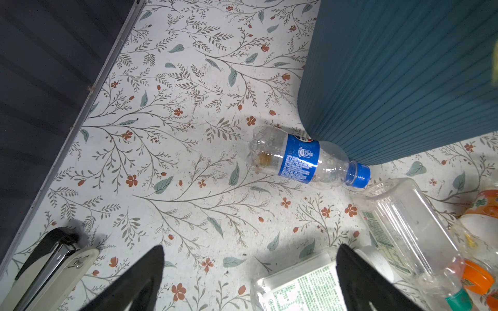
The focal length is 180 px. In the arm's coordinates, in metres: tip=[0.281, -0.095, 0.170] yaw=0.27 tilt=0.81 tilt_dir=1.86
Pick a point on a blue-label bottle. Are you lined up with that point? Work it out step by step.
Blue-label bottle: pixel (299, 158)
Where the gripper would land, going straight down: (249, 236)
Error right in the image ~ 0.063 m
Error up in the image ~ 0.084 m
Image right, in the arm's axes = (cos(yaw), sin(yaw)) = (cos(0.27), sin(0.27)) = (0.964, 0.267)
Image up, in the arm's axes = (-sin(yaw), cos(yaw)) = (-0.267, 0.964)
Move = error right * image right + error up * image up = 0.063 * (0.964, 0.267) + 0.084 * (-0.267, 0.964) = (0.038, 0.098) m
New position = tip + move = (0.281, -0.095) + (0.038, 0.098) = (0.319, 0.003) m
Length of the move = sqrt(0.038**2 + 0.098**2) = 0.105 m
Lined up (within 0.02 m)? 0.105 >= 0.02, so no
